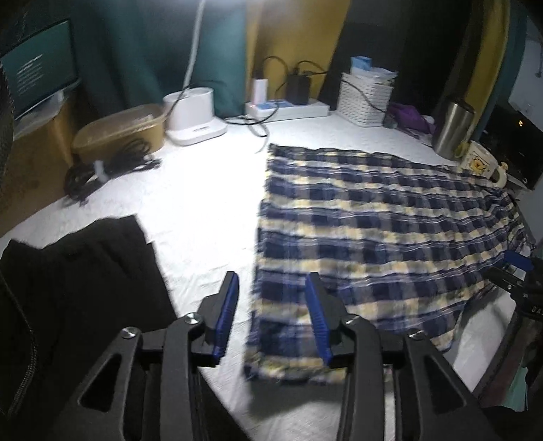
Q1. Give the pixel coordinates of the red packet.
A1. I can't spot any red packet.

Q2. Need depth of the spot at pixel 244,313 from the camera. Roughly is fine.
A2. 16 centimetres.

